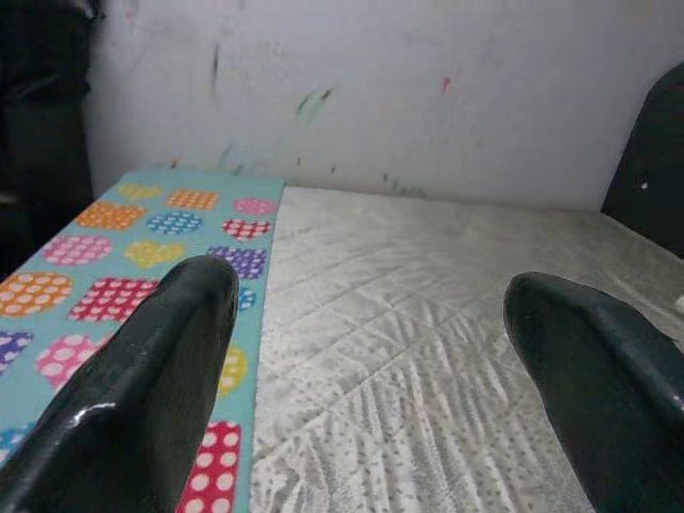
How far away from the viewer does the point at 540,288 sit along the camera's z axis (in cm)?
9.0

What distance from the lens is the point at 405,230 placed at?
48.70 inches

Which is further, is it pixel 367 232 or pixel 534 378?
pixel 367 232

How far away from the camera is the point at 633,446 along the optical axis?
0.207 feet

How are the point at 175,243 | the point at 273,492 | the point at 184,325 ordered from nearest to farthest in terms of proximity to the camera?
the point at 184,325, the point at 273,492, the point at 175,243

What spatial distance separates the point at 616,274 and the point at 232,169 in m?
1.18

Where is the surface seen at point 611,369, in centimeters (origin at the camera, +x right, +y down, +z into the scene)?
(4.1, 1.8, 6.7)

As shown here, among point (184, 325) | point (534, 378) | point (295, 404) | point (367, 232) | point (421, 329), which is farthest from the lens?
point (367, 232)

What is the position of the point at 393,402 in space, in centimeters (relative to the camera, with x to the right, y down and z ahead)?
(6.9, 21.5, 63.7)

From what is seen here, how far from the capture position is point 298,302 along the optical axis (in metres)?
0.84

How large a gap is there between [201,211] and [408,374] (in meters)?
0.73

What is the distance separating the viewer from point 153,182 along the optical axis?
1.26 meters

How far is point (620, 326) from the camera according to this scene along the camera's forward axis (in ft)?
0.23

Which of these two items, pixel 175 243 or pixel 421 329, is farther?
pixel 175 243

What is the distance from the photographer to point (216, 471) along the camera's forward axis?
505 millimetres

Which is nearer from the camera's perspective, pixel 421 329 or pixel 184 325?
pixel 184 325

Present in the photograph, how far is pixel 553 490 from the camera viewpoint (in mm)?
536

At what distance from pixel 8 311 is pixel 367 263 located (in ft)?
2.23

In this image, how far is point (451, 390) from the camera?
0.67m

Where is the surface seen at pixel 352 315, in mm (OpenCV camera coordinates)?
(10, 113, 822)

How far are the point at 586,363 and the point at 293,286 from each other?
82.8 centimetres

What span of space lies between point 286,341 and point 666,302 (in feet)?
3.05

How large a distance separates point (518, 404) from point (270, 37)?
3.859 feet
